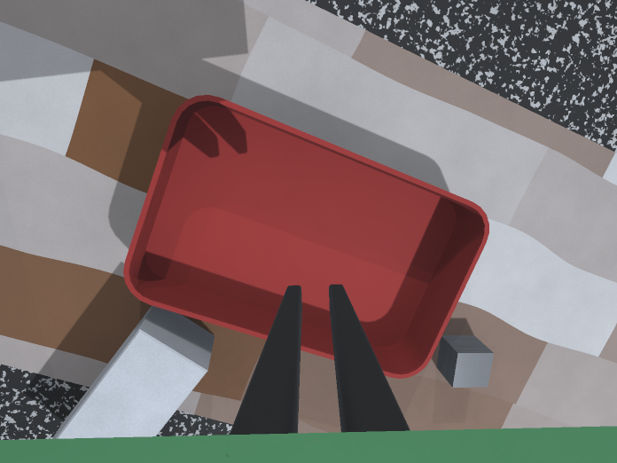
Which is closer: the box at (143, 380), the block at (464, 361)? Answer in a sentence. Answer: Looking at the box at (143, 380) and the block at (464, 361), what sits nearer the lens is the box.
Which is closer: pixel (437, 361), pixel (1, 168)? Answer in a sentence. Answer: Looking at pixel (437, 361) and pixel (1, 168), what sits nearer the lens is pixel (1, 168).
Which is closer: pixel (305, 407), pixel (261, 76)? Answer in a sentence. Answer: Looking at pixel (305, 407) and pixel (261, 76), what sits nearer the lens is pixel (261, 76).
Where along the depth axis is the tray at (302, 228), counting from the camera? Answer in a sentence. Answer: From the viewpoint of this photo, the tray at (302, 228) is 8.9 in away.
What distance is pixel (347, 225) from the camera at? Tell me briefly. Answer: Measured from the camera, pixel (347, 225) is 9.0 in away.
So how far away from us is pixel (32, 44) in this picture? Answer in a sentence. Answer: The estimated depth of pixel (32, 44) from the camera is 7.6 in.
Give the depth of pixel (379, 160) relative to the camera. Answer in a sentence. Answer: Relative to the camera, pixel (379, 160) sits at a depth of 8.9 in.
